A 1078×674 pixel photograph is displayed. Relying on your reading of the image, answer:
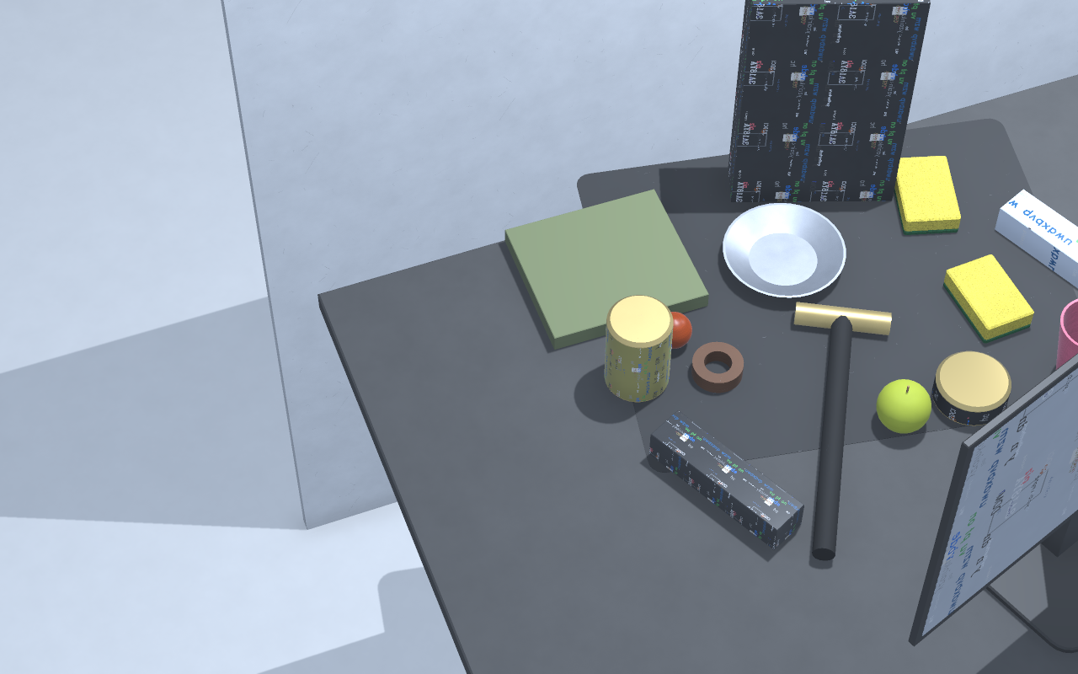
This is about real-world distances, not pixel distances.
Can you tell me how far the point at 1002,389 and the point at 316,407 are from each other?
114.9 centimetres

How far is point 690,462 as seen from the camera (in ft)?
7.798

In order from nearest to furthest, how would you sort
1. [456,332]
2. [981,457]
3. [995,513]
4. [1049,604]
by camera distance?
[981,457], [995,513], [1049,604], [456,332]

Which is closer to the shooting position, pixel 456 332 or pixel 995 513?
pixel 995 513

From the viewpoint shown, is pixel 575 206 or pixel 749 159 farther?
pixel 575 206

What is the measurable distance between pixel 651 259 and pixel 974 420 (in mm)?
422

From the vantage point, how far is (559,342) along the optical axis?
2.511 meters

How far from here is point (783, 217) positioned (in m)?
2.624

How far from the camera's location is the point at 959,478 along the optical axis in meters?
1.913

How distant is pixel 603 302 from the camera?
8.311 feet

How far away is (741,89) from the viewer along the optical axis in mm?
2518

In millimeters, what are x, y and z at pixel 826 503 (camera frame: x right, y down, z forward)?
(311, 180, 2361)

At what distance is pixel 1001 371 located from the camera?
2.457m

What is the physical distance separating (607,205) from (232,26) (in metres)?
0.494

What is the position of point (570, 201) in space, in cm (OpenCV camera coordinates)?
(4.4, -19.0, 306.4)

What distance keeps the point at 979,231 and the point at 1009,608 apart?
52.5 centimetres

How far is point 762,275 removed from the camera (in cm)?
258.1
